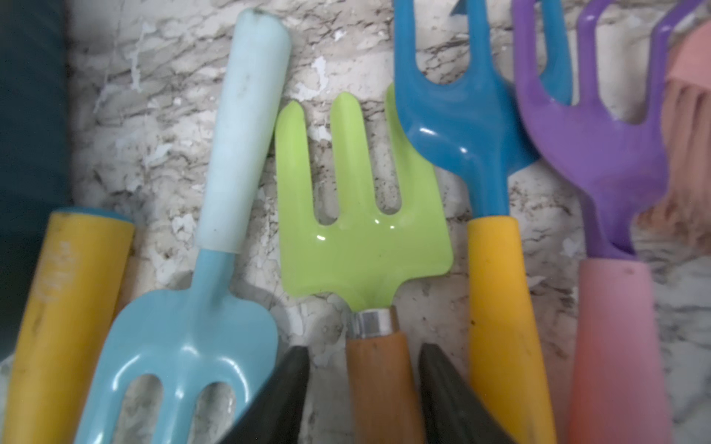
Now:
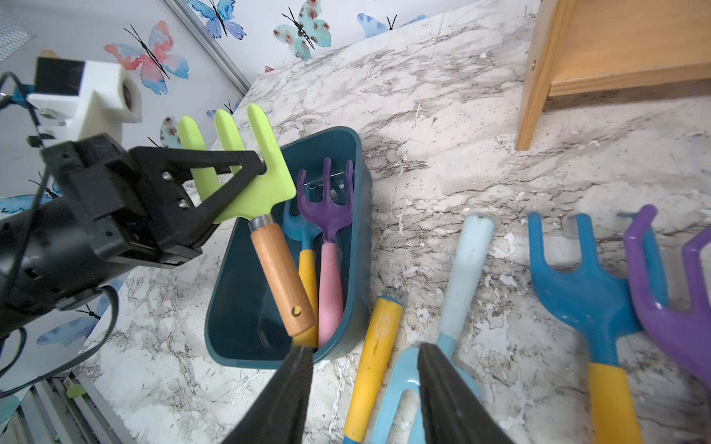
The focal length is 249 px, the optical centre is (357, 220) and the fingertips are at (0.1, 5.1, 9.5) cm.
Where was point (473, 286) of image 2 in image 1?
[255, 148]
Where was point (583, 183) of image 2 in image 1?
out of view
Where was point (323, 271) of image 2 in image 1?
out of view
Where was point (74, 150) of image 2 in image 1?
out of view
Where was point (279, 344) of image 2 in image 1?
out of view
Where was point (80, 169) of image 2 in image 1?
out of view
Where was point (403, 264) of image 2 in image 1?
[143, 144]
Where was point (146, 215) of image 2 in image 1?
out of view
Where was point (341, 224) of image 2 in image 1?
out of view
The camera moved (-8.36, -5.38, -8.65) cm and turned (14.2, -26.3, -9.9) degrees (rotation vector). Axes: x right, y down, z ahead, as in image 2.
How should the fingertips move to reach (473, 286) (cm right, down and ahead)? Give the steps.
Same point in image 1: (255, 148)
Lens distortion: small
Without the rotation = (255, 148) rotated by (-14.2, 26.3, 9.9) degrees = (383, 210)
Disparity in x = 383 - 473 = -90 px
Pixels from centre = 383 - 357 = 26 px
Depth = (focal length * move right - pixels from centre * move ahead) / disparity = (249 * (-8.36) - 26 * (-8.65)) / (-90) = (-2081.64 - (-224.9)) / (-90) = -1856.74 / (-90) = 20.6 cm
Right of the camera ~ 9.6 cm
Down from the camera ~ 5.1 cm
Offset = (right, down, depth) - fingertips = (9.6, 5.1, 20.6) - (0.1, 5.1, 9.5) = (9.5, 0.0, 11.1) cm
Between the fingers? no
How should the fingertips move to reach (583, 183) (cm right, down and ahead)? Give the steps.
Same point in image 1: out of view, so can't triangulate
Depth by eye ~ 21.8 cm
Right of the camera ~ 19.8 cm
Down from the camera ~ -3.0 cm
Offset = (right, down, depth) - fingertips = (19.8, -3.0, 21.8) - (0.1, 5.1, 9.5) = (19.7, -8.1, 12.3) cm
Between the fingers? no
